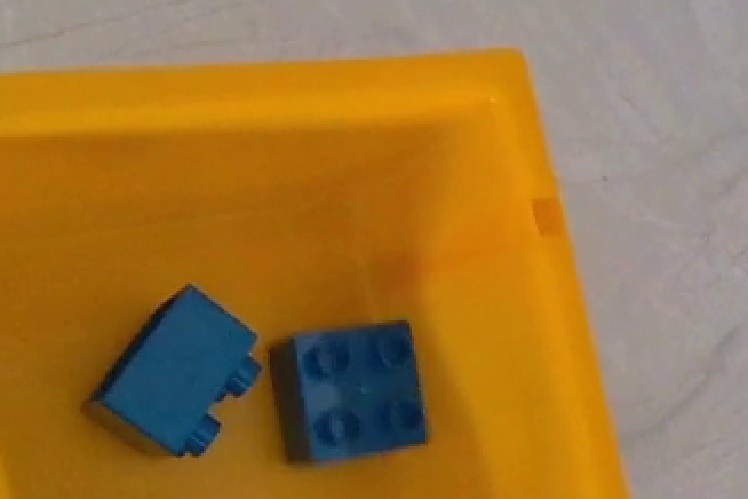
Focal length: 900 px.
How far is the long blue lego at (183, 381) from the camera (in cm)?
17.8
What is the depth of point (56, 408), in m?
0.204
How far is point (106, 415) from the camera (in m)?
0.189
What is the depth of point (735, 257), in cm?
30.4
